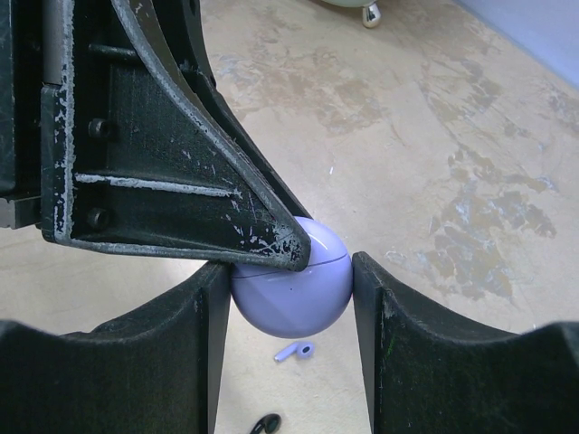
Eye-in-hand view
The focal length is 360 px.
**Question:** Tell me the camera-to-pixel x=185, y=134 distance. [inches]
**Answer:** 4.5 in

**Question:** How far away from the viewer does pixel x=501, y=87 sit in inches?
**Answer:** 17.1 in

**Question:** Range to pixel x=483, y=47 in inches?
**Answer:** 18.4 in

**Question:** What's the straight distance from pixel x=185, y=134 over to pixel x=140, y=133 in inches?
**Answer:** 0.6 in

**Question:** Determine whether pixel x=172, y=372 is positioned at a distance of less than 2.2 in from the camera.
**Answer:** no

